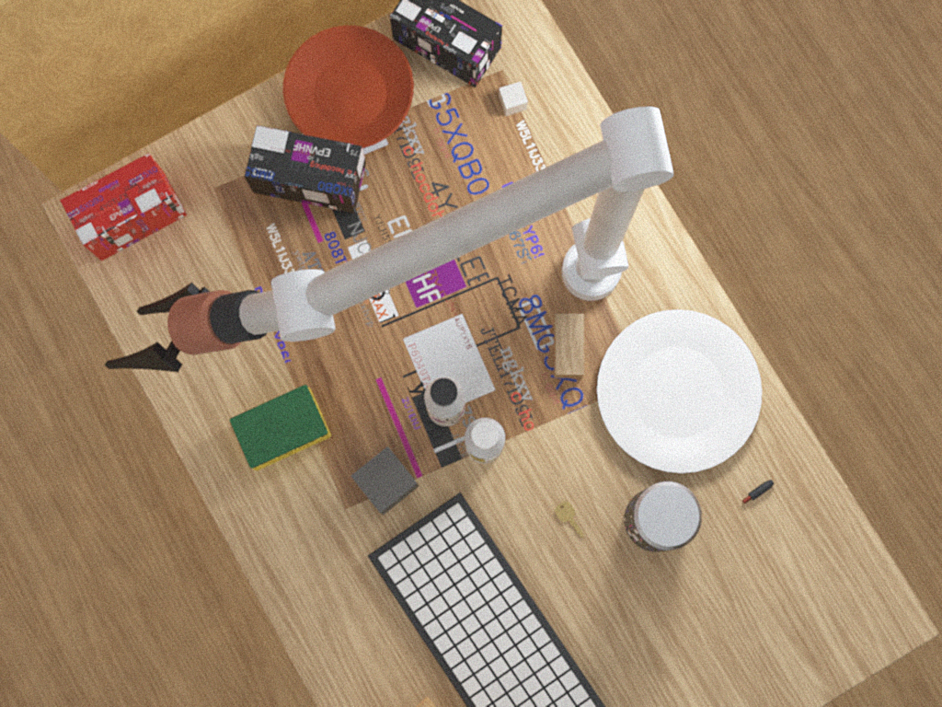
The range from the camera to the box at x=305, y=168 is 5 ft.
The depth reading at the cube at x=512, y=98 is 5 ft.
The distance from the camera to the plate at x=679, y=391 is 5 ft.
